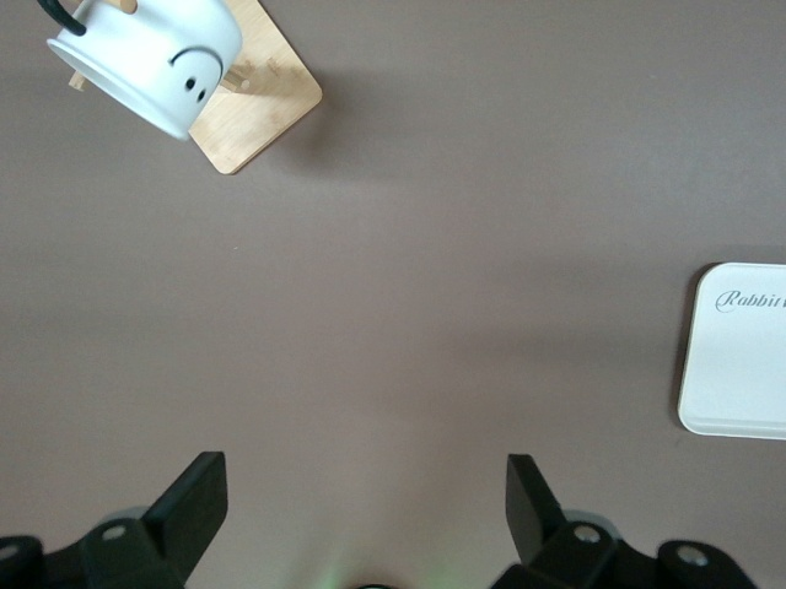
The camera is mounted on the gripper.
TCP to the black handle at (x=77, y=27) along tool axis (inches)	5
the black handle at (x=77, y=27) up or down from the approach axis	up
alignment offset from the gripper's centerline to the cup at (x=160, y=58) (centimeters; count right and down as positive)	[-14, -20]
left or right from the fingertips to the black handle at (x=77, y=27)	left
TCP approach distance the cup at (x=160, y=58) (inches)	6
